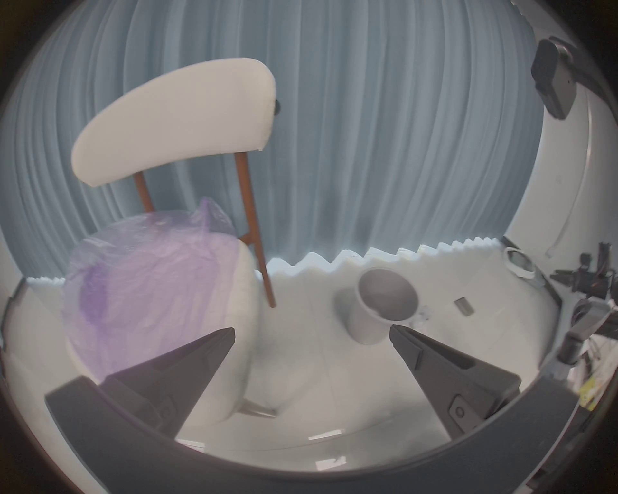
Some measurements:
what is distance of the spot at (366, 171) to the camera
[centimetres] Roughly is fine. About 68 cm
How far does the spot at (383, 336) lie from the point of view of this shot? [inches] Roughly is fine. About 20 in
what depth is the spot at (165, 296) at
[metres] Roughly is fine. About 0.21 m
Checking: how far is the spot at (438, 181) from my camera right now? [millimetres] About 705 mm
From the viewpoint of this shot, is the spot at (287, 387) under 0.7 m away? Yes
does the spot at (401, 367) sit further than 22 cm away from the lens Yes
